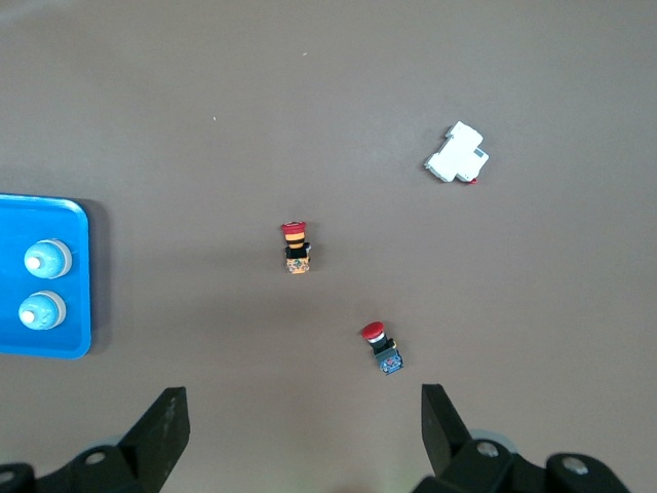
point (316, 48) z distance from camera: 0.585 m
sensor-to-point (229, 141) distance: 0.612 m
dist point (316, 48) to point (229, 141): 0.190 m
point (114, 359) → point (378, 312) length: 0.460 m
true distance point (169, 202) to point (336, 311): 0.318 m
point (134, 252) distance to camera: 0.647 m
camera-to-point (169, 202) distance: 0.631 m
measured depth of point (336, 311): 0.645 m
